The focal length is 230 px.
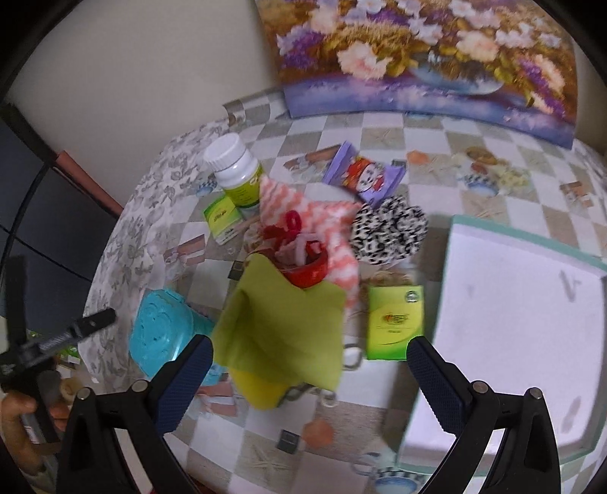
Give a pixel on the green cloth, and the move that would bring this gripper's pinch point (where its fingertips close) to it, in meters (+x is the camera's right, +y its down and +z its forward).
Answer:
(283,331), offset (-0.017, 0.005, 0.017)

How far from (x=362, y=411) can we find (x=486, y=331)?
135 mm

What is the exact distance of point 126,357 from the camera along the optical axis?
281 millimetres

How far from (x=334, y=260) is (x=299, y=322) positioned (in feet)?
0.244

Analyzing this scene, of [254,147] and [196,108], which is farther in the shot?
[196,108]

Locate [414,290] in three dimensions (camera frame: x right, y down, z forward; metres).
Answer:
(0.089, 0.019, 0.181)

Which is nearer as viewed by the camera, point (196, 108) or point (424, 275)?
point (424, 275)

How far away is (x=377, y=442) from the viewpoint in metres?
0.157

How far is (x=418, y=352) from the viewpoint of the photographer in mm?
90

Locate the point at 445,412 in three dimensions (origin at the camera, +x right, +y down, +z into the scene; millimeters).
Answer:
(51, 53, 62)

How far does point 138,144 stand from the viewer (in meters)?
0.622

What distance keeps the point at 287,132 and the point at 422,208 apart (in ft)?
0.894

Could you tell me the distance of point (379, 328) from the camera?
17.8cm

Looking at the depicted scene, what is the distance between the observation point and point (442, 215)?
8.71 inches

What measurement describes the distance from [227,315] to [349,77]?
1.285 feet

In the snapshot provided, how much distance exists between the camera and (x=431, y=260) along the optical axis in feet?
0.682

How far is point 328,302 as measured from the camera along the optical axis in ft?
0.609

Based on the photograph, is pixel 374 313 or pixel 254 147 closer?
pixel 374 313
